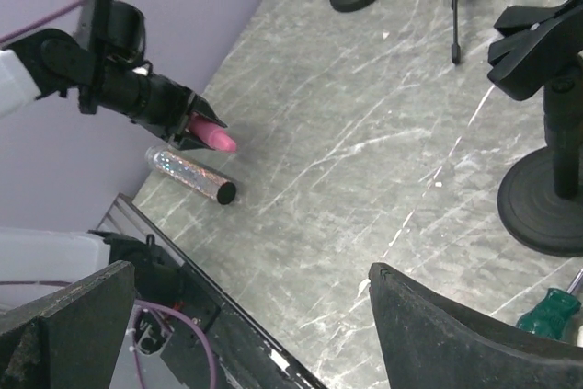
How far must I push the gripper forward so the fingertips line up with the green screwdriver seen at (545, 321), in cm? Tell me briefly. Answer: To be level with the green screwdriver seen at (545, 321), the gripper must still advance 6.2cm.
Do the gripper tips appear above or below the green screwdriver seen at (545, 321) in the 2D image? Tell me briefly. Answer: The gripper tips appear above the green screwdriver seen at (545, 321) in the 2D image.
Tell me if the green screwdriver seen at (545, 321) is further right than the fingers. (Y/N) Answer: Y.
